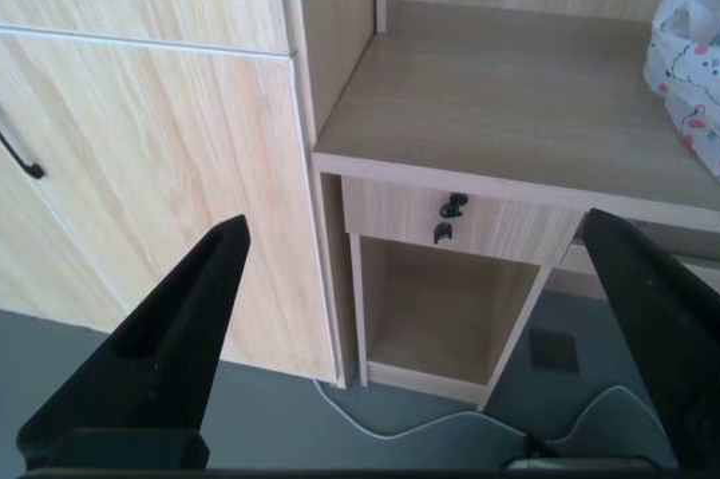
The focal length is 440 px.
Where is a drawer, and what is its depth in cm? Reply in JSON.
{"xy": [511, 230], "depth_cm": 55.2}
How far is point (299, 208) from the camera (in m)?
0.587
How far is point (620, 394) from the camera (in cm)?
105.4
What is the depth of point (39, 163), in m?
0.636
